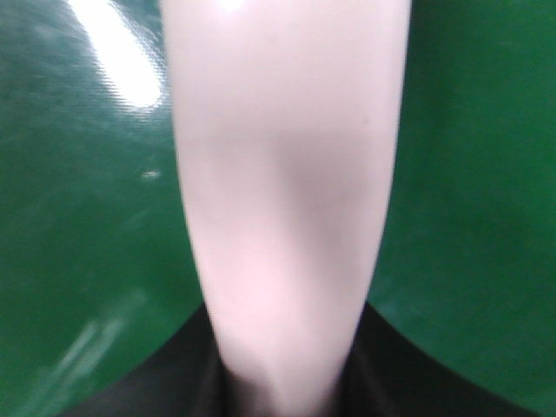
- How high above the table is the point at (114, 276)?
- Its height is 0.0 inches.
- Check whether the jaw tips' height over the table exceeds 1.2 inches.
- yes
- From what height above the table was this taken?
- It's 6.5 inches up.
